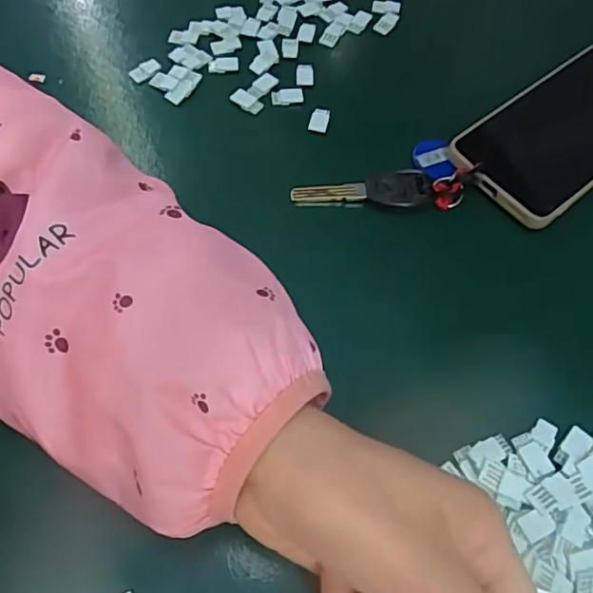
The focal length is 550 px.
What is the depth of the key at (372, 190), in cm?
33.3
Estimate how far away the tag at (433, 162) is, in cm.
35.1
